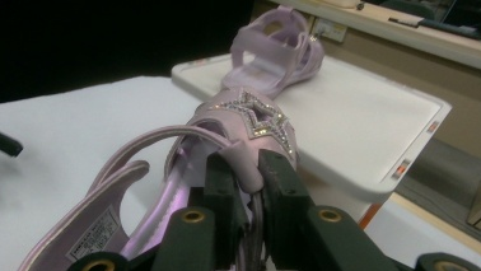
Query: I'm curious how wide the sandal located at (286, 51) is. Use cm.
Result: A gripper closing on the sandal located at (286, 51) needs an opening of about 8.8 centimeters.
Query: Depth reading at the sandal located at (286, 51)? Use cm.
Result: The sandal located at (286, 51) appears at a camera distance of 23.7 centimeters.
